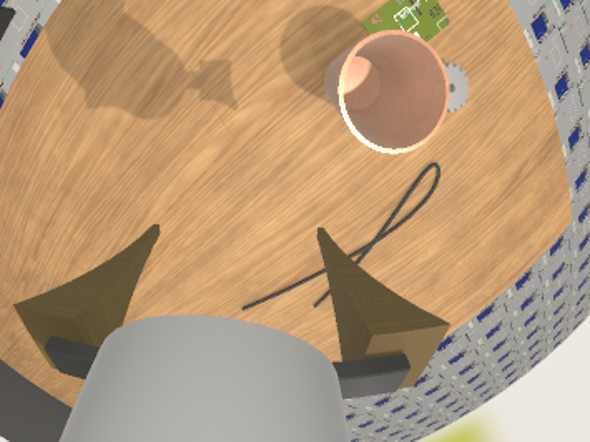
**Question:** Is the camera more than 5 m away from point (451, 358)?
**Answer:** No

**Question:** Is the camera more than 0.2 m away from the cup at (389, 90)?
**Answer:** Yes

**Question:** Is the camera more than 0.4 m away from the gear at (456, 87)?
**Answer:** No

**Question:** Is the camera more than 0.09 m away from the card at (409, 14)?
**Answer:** Yes

